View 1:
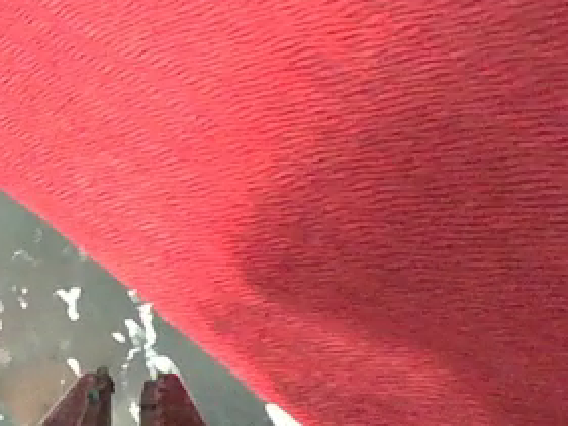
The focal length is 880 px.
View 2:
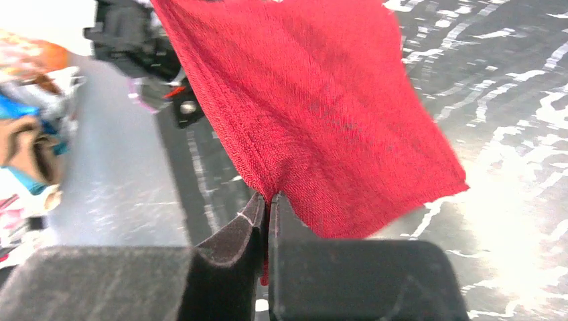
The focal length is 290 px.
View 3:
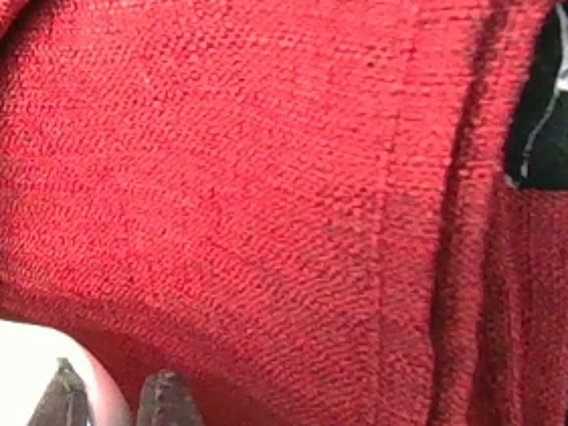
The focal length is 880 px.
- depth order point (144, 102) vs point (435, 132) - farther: point (144, 102)
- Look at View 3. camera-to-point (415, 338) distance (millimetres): 120
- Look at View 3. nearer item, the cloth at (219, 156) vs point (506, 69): point (506, 69)
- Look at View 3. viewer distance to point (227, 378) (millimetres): 141
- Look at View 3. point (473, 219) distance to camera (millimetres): 117
